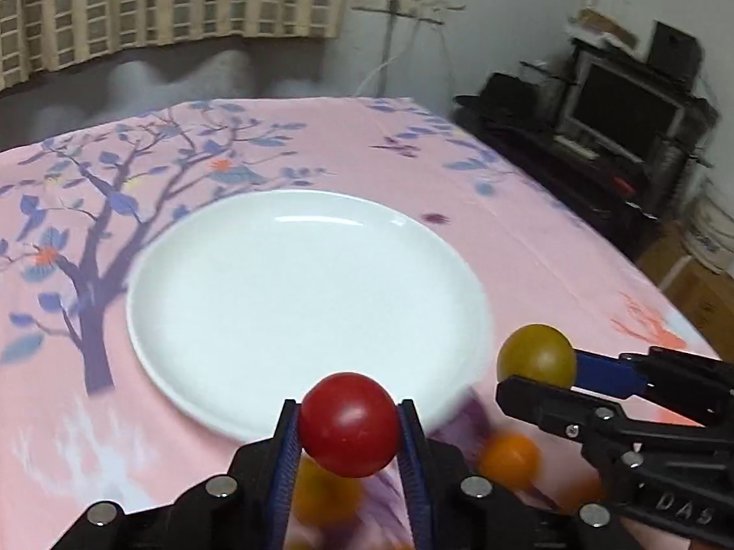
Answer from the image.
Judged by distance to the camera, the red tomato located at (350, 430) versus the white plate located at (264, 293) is closer.
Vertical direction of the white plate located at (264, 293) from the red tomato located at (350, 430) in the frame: up
